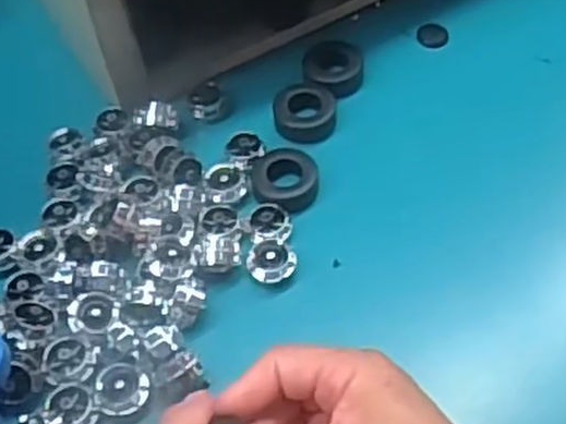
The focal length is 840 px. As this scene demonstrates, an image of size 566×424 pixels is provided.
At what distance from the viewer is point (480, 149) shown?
60.3 cm

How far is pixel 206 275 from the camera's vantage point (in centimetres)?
44.5

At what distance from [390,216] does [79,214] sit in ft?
0.831

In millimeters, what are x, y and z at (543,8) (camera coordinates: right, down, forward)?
(191, -150, 602)

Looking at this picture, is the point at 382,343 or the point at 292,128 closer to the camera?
the point at 292,128

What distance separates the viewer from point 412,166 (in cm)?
62.3

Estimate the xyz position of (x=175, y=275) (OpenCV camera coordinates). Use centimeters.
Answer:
(-5.5, 3.3, 43.7)

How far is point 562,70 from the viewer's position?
23.16 inches

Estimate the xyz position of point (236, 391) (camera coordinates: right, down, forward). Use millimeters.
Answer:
(-19, 74, 344)

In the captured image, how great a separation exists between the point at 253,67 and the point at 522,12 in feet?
0.670

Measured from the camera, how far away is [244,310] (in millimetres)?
453

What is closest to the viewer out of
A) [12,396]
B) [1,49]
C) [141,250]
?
[12,396]

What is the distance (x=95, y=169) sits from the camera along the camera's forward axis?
488 mm

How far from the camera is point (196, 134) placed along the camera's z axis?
528 mm

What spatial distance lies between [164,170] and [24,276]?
9.5cm

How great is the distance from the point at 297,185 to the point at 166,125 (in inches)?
3.52

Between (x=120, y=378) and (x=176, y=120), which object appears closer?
(x=120, y=378)

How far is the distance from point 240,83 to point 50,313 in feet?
0.652

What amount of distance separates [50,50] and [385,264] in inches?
11.52

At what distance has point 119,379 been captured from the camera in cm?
40.5

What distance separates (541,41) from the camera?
59.9 centimetres

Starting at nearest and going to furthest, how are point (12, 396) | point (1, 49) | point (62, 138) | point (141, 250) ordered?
point (12, 396)
point (141, 250)
point (62, 138)
point (1, 49)

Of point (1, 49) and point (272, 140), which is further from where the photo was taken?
point (1, 49)
